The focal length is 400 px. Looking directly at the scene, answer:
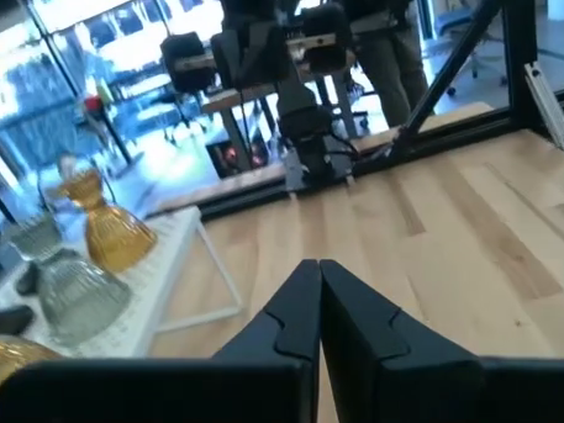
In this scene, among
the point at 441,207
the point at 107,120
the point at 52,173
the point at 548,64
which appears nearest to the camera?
the point at 441,207

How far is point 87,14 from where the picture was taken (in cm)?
418.8

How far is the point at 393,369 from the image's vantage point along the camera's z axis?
5.5 centimetres

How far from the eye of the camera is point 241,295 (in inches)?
22.41

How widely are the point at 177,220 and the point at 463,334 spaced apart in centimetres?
32.4

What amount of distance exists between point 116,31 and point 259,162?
2.849 m

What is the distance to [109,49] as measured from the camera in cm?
433.5

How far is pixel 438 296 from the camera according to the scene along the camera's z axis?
442 mm

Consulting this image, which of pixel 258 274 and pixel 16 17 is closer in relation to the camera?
pixel 258 274

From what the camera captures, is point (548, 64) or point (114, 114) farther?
point (114, 114)

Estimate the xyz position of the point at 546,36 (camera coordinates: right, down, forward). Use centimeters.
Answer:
(265.8, -176.4, 396.3)

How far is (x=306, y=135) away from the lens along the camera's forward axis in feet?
2.328

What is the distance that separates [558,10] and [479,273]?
498.9 centimetres

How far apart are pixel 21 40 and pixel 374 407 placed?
5.445m

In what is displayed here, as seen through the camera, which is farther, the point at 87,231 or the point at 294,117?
the point at 294,117

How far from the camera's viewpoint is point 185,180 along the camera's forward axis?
3900 millimetres

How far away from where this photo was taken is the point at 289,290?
3.37 inches

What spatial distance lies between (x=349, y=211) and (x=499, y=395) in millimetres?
635

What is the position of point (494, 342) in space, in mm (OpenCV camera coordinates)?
(199, 123, 372)

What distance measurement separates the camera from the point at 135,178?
4.560 m

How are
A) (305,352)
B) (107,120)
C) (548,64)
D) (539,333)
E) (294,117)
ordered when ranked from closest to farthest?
1. (305,352)
2. (539,333)
3. (294,117)
4. (548,64)
5. (107,120)

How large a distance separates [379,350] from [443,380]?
2.1 centimetres

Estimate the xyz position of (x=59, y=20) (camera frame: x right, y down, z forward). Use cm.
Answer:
(-236.2, -203.4, 421.7)
